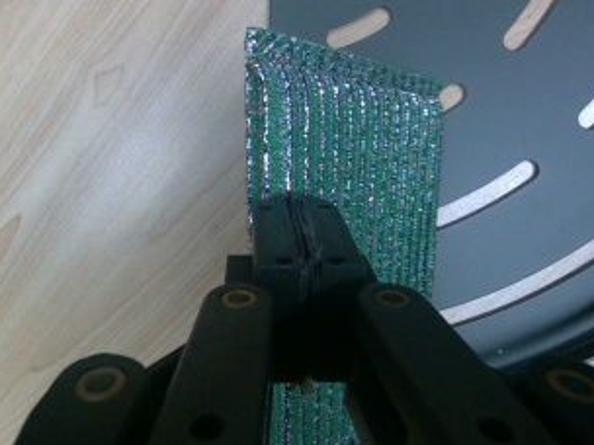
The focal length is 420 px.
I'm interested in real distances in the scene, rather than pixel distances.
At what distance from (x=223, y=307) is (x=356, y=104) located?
0.089 meters

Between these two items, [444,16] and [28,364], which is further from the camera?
[28,364]

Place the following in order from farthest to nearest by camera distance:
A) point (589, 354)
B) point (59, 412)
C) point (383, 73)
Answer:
point (589, 354) → point (383, 73) → point (59, 412)

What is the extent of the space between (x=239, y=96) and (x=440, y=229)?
0.097 meters

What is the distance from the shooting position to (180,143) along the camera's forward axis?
0.175 metres

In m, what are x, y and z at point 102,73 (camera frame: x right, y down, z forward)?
(-0.083, -0.064, 0.172)

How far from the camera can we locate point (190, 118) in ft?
0.568

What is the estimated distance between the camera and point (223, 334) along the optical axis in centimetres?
6.4

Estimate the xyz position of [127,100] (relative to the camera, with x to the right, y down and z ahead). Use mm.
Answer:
(-72, -52, 173)

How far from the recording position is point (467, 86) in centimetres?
16.7

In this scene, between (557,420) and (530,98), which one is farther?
(530,98)

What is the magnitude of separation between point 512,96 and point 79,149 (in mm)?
177

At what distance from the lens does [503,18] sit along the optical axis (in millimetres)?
163

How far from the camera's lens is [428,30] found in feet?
0.538

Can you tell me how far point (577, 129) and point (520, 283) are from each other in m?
0.061

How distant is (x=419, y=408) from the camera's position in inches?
2.17

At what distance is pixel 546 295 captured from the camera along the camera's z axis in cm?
17.7

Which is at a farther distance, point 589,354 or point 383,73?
point 589,354

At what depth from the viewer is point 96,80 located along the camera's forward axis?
0.172 metres

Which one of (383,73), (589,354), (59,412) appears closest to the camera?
(59,412)

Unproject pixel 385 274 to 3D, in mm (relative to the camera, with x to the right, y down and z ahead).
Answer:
(32, 19, 160)

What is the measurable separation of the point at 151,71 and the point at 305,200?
0.101 m

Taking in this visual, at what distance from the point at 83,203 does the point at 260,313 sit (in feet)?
0.469
